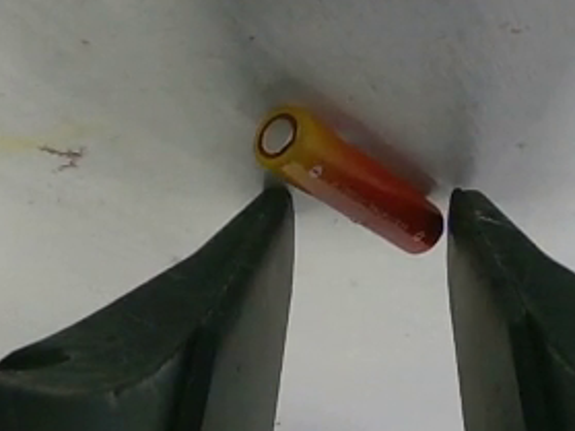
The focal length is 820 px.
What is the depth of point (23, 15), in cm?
9.9
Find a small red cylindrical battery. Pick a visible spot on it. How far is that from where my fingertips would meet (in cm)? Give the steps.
Where the fingertips would meet: pixel (367, 202), depth ≈ 14.9 cm
Small red cylindrical battery: pixel (297, 145), depth ≈ 12.0 cm
Forward = object depth − fingertip depth = 12.0 − 14.9 = -2.9 cm
Right of the fingertips ≈ -1.0 cm
Down from the fingertips ≈ -1.2 cm
Total distance = √(forward² + right² + down²) = √((-2.9)² + (-1.0)² + (-1.2)²) = 3.3 cm
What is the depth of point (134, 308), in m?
0.087
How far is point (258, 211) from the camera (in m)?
0.124
